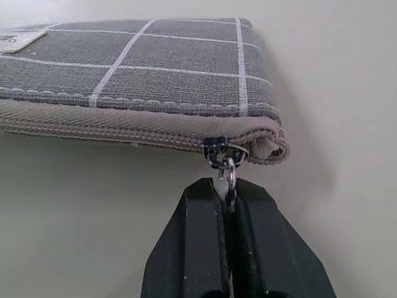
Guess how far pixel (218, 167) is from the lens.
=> I'd estimate 8.9cm.
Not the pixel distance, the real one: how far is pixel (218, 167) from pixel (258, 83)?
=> Approximately 3.6cm.
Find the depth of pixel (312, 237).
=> Looks like 9.5cm.
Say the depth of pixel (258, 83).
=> Around 11.0cm.
